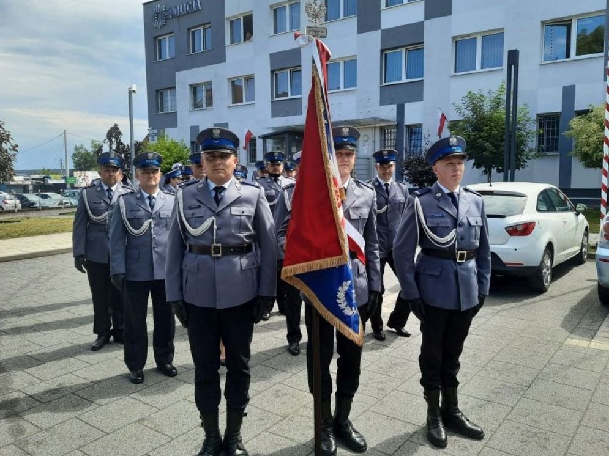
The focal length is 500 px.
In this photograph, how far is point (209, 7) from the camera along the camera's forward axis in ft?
94.9

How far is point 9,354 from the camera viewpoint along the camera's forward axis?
17.6ft

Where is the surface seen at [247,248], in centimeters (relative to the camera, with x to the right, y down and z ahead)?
(-39, 14, 343)

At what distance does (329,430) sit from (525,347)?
2901mm

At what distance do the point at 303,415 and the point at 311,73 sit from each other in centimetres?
253

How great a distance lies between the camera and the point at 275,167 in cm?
770

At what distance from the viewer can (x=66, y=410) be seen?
159 inches

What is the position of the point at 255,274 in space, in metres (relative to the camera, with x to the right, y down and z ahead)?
(-0.33, 0.32, 3.41)

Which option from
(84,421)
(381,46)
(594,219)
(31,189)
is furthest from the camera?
(31,189)

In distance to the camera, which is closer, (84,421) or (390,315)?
(84,421)

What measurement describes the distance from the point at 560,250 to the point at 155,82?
29.3 metres

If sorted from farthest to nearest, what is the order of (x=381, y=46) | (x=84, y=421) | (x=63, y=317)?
(x=381, y=46)
(x=63, y=317)
(x=84, y=421)

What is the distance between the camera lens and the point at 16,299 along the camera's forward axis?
25.8 ft

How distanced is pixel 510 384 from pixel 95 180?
5.05 metres

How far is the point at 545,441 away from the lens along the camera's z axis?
11.2 feet

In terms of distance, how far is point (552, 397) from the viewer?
4101 millimetres

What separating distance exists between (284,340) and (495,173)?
16477mm

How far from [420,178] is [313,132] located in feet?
54.3

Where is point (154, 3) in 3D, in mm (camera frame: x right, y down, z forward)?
(-9344, -14021, 31295)

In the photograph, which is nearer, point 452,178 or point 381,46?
point 452,178

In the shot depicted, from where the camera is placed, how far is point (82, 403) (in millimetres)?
4169

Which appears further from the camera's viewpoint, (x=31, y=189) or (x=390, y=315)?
(x=31, y=189)

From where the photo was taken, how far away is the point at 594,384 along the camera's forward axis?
14.2ft
